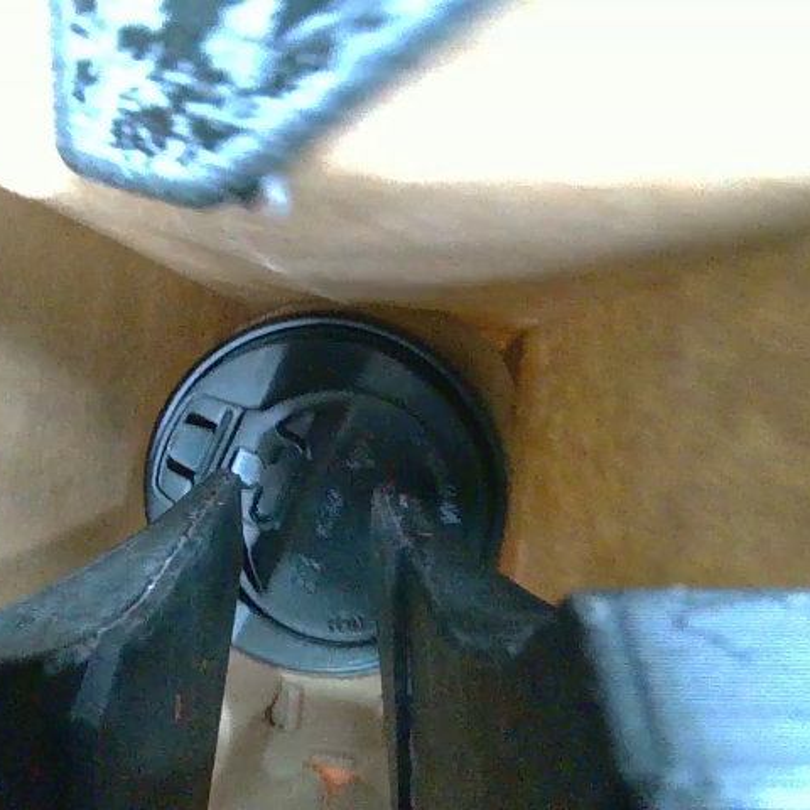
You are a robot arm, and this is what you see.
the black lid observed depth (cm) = 18
